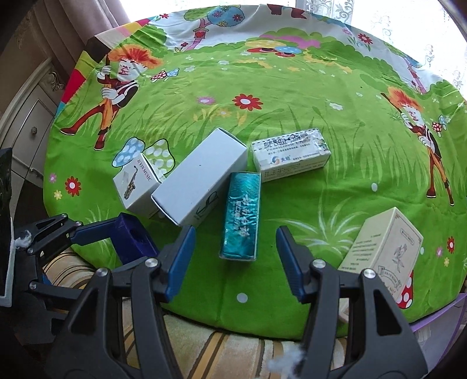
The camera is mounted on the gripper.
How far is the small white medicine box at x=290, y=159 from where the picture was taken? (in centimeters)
15.4cm
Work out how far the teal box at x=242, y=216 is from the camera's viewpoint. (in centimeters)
13.2cm
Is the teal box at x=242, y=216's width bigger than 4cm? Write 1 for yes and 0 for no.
0
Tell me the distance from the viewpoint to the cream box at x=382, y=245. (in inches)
3.6in
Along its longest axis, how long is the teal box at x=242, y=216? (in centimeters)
6.9cm
